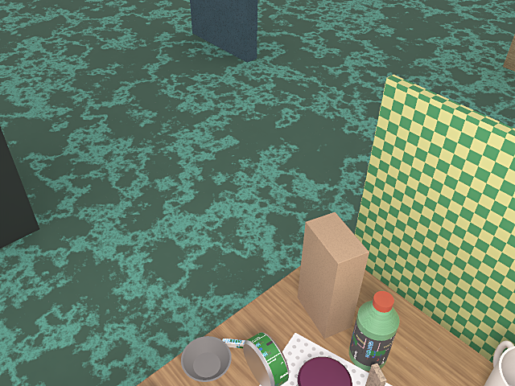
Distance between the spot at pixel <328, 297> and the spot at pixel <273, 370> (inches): 5.7
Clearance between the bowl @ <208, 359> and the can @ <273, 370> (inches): 0.8
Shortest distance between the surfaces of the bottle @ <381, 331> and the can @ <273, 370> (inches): 4.7
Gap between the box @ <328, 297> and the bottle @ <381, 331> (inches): 0.9
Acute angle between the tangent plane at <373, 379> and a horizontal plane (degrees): 89
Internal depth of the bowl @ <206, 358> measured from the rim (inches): 0.8
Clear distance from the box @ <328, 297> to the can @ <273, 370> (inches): 4.2
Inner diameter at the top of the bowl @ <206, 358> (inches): 3.0
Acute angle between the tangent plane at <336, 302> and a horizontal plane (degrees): 90
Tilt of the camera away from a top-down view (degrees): 49
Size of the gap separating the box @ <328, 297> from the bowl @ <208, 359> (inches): 6.4
